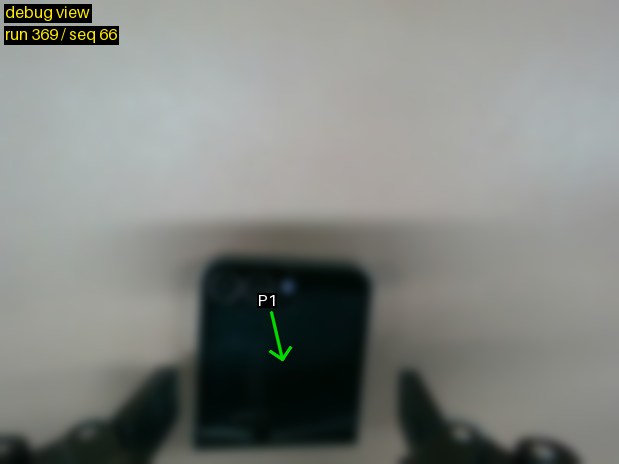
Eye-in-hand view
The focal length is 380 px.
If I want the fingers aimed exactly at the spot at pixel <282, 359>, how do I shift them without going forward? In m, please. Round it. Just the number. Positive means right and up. [0.00, 0.01]
